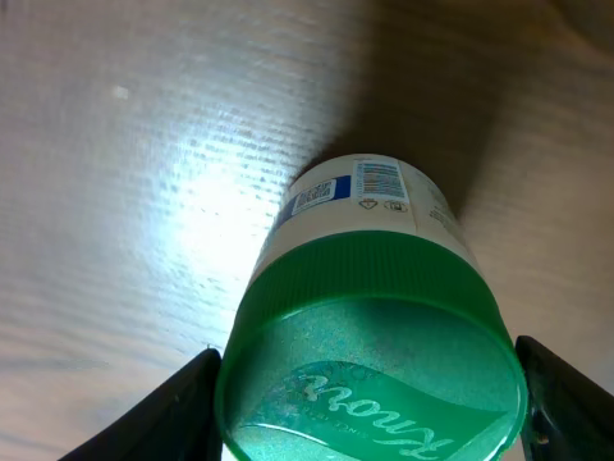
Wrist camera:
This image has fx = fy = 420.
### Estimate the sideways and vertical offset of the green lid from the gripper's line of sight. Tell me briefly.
Jog 0.2 centimeters to the right and 1.2 centimeters up.

